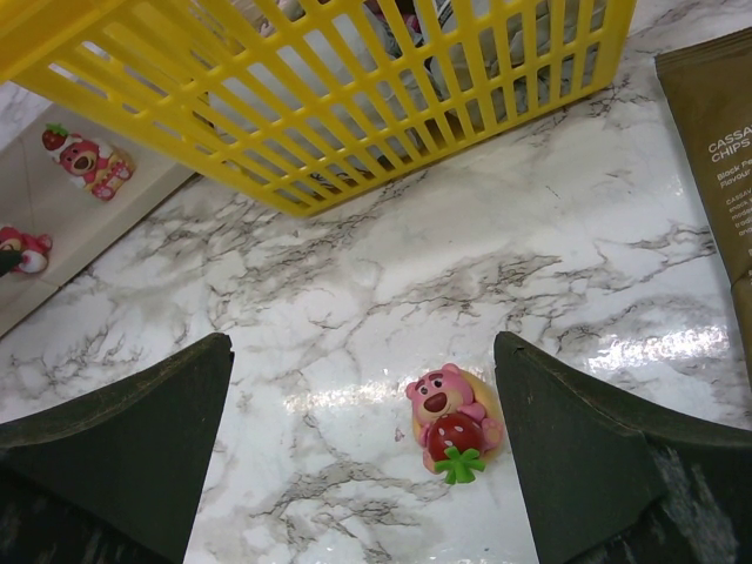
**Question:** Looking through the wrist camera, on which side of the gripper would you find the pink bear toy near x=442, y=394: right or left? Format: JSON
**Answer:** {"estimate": "right"}

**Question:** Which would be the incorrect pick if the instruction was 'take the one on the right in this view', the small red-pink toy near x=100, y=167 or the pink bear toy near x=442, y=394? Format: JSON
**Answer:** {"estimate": "the small red-pink toy"}

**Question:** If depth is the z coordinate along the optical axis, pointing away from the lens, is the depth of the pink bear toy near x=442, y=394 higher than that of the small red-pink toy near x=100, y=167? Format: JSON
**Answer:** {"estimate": "no"}

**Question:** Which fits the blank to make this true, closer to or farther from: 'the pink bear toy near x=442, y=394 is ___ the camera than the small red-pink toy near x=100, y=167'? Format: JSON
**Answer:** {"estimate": "closer to"}

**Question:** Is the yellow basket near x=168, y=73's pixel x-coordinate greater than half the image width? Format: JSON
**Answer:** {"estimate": "no"}

